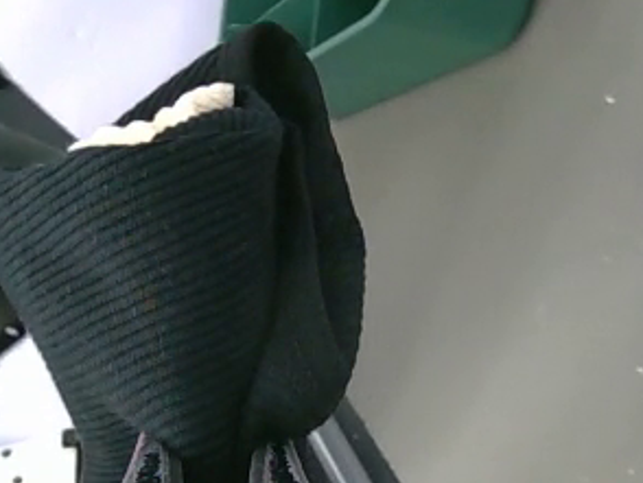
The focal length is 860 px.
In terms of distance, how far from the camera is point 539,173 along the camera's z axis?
1.378ft

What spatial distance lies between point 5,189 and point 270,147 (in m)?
0.04

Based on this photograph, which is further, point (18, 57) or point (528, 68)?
point (18, 57)

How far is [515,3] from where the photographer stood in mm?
436

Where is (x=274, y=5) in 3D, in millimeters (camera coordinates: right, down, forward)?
(-33, -160, 603)

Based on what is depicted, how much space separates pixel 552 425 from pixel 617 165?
11.5 cm

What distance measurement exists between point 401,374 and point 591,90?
0.604 feet

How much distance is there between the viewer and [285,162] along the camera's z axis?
0.437 feet

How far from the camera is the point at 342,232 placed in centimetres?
14.7

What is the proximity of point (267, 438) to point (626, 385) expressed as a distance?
0.26 metres

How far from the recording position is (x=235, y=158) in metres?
0.12

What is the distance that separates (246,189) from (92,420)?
4.4cm

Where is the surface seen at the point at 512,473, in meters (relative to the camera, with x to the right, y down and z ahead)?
(0.088, 0.107, 0.395)

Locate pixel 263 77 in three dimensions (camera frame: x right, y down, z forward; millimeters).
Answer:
(-10, -28, 151)

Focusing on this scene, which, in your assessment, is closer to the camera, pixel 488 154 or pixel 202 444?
pixel 202 444

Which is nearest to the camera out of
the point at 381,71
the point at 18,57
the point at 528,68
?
the point at 528,68

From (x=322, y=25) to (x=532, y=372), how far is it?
0.24 metres

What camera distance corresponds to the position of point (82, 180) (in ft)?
0.40

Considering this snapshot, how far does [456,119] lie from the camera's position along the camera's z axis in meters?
0.49

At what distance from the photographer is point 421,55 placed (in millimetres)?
460

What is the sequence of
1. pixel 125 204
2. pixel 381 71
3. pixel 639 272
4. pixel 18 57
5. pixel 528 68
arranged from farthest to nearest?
pixel 18 57
pixel 381 71
pixel 528 68
pixel 639 272
pixel 125 204

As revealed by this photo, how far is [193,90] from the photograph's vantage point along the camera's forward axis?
149 mm

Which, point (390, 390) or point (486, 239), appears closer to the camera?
point (486, 239)
